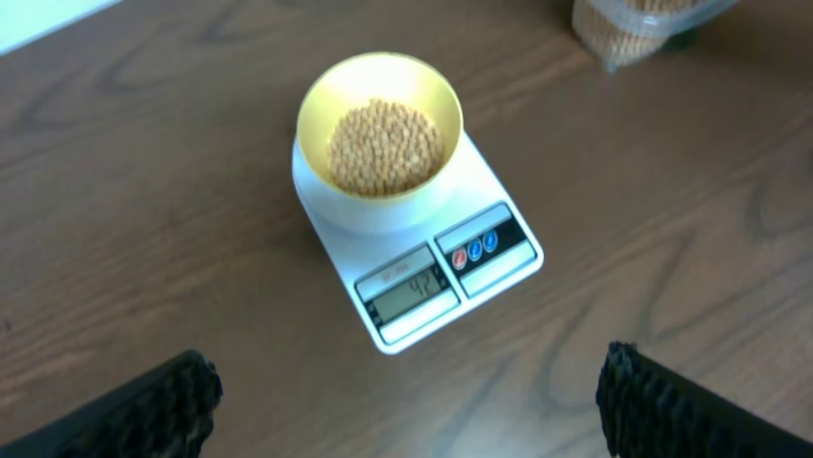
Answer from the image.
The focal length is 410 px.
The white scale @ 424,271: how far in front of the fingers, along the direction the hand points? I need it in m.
Approximately 0.208 m
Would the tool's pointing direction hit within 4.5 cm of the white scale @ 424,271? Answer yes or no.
No
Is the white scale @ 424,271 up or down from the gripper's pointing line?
Down
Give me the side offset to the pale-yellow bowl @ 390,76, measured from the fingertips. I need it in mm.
15 mm to the left
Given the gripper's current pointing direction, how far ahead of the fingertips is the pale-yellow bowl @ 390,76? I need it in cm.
Approximately 27.7 cm
